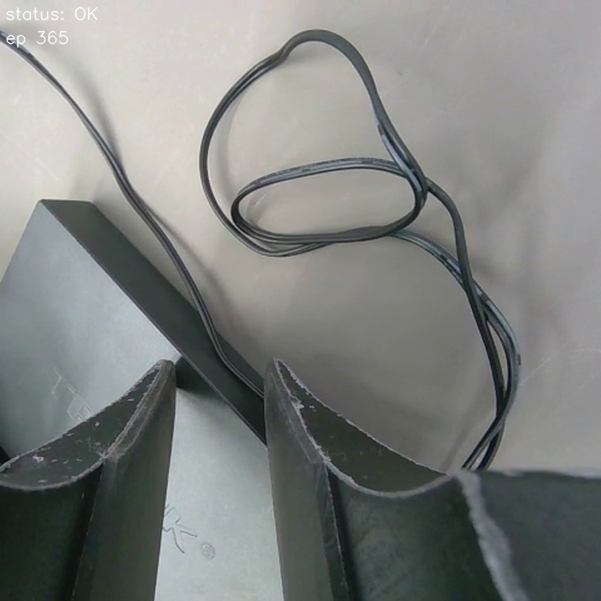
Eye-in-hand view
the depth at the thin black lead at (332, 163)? I'd estimate 14.2 centimetres.
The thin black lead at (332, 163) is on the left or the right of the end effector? Right, as far as I can tell.
